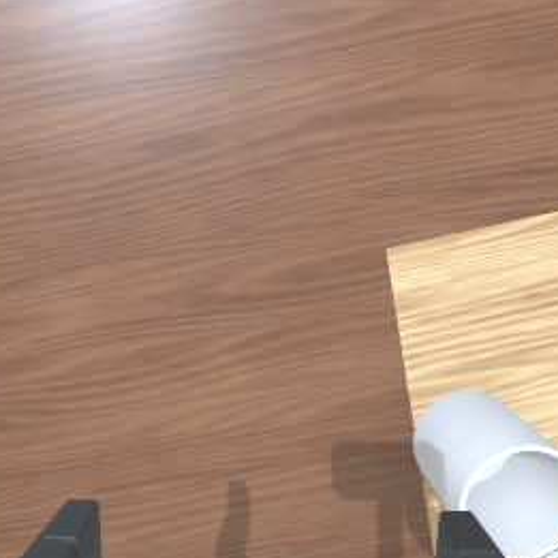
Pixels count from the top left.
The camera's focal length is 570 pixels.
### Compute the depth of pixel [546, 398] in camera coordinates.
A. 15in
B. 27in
A.

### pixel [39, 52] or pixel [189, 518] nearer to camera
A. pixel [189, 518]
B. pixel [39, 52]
B.

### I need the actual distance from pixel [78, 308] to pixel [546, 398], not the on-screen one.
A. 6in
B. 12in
B.

